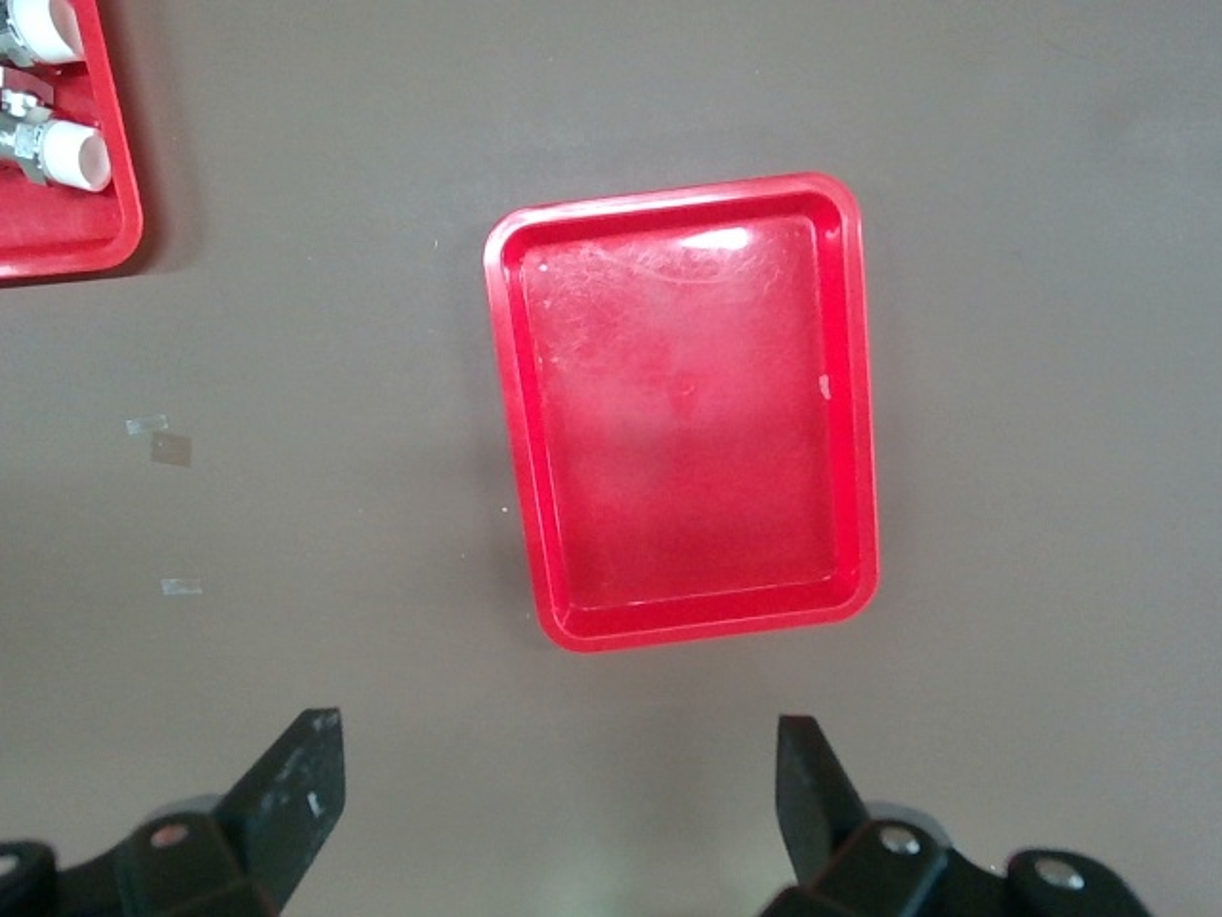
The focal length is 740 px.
The camera's distance to the tray at [680, 329] comes out to 55 cm.
The width of the tray at [680, 329] is 26 cm.
